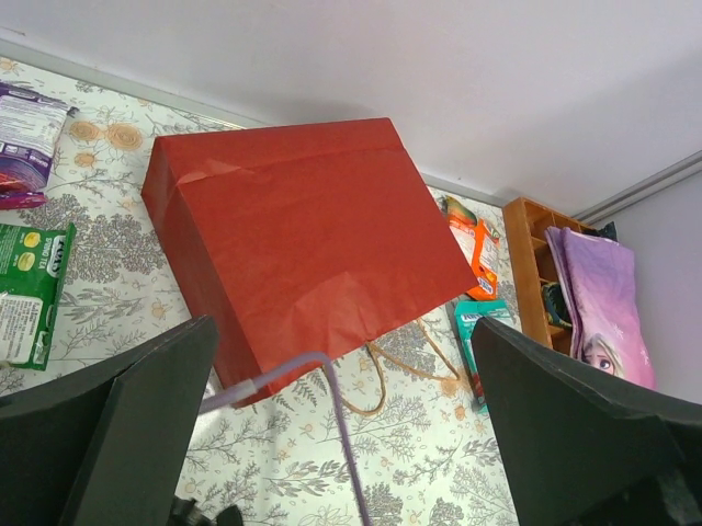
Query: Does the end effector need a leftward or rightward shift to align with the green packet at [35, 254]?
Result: Left.
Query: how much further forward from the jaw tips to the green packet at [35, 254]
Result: 7.1 in.
